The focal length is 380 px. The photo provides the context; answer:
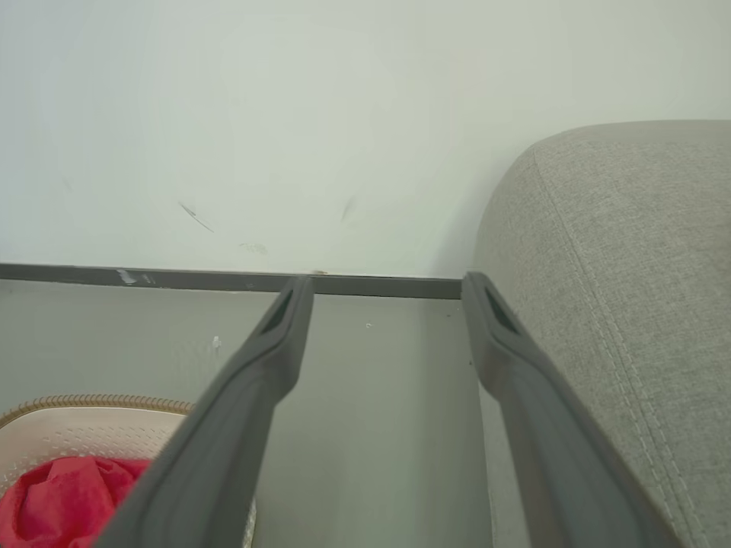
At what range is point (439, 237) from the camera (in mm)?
570

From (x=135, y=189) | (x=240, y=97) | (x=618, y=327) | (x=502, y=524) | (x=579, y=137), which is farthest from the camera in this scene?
(x=135, y=189)

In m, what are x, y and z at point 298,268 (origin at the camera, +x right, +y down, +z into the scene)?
(-0.115, -0.011, 0.661)

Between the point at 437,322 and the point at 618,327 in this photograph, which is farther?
the point at 437,322

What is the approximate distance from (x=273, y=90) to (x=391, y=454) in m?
0.474

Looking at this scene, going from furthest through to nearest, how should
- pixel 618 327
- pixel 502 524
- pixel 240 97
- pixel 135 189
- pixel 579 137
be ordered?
1. pixel 135 189
2. pixel 240 97
3. pixel 579 137
4. pixel 502 524
5. pixel 618 327

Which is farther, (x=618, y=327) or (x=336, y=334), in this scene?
(x=336, y=334)

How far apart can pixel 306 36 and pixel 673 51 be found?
37.0cm

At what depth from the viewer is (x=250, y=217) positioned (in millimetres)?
594

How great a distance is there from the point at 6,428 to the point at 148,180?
0.362 metres

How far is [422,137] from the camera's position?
18.22 inches

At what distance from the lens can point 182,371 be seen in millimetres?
599

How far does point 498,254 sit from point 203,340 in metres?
0.511

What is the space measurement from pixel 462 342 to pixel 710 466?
1.533 feet

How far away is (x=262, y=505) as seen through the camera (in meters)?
0.451

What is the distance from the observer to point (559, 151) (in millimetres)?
325

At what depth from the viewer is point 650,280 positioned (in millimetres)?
196

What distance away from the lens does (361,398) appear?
543mm

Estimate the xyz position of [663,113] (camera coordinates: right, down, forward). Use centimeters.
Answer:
(32.1, -17.3, 39.6)

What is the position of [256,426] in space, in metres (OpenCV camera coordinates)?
(-0.021, 0.029, 0.073)

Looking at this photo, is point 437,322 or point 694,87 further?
point 437,322

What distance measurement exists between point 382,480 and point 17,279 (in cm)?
87.5

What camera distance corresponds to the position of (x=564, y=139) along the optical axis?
34.2 centimetres
